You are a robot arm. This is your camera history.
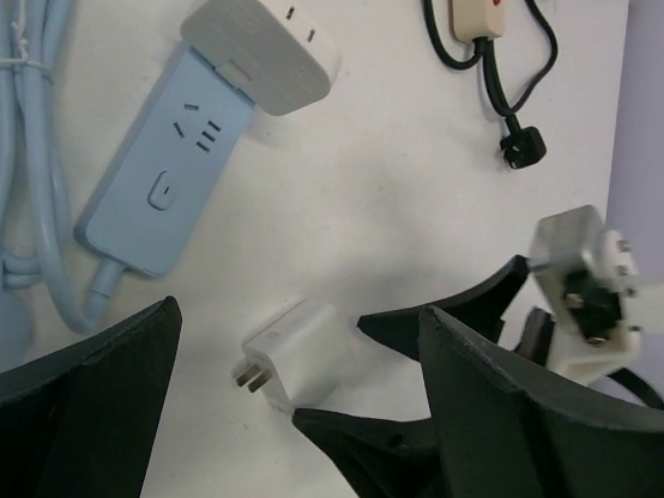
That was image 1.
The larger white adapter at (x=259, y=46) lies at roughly 20.5 cm from the camera.
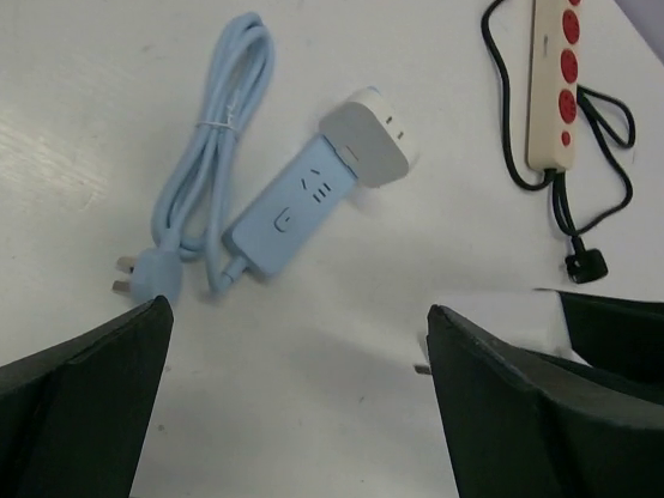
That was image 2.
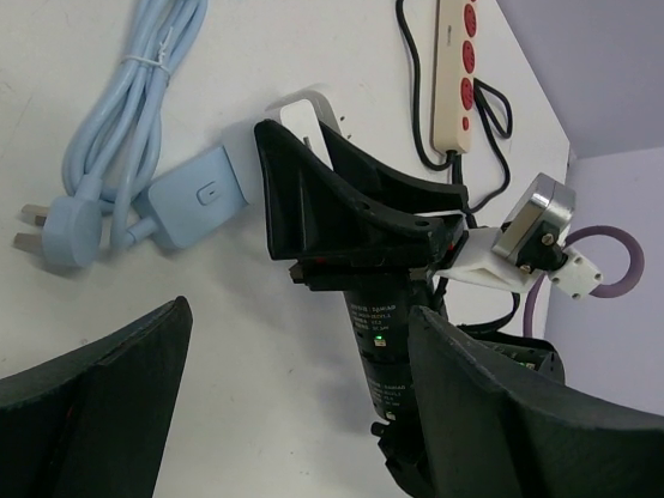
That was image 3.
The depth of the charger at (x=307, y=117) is 28.9 cm.
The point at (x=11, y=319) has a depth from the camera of 23.9 cm.
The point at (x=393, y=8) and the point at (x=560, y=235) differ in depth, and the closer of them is the point at (x=560, y=235).
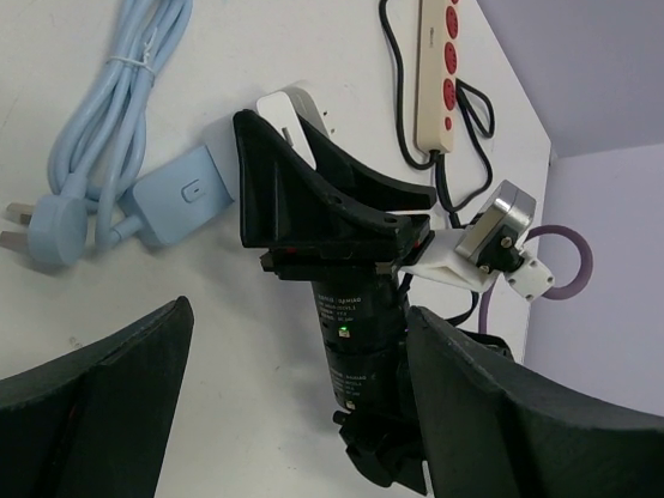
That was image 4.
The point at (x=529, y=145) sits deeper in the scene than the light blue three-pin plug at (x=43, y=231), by 60.8 cm.
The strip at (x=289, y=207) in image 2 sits 33.0 cm from the camera.
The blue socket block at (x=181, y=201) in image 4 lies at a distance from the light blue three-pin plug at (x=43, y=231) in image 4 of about 8.3 cm.
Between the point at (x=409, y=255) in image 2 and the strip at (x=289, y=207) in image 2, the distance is 13.9 cm.
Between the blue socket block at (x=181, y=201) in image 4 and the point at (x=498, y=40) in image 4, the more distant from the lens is the point at (x=498, y=40) in image 4.
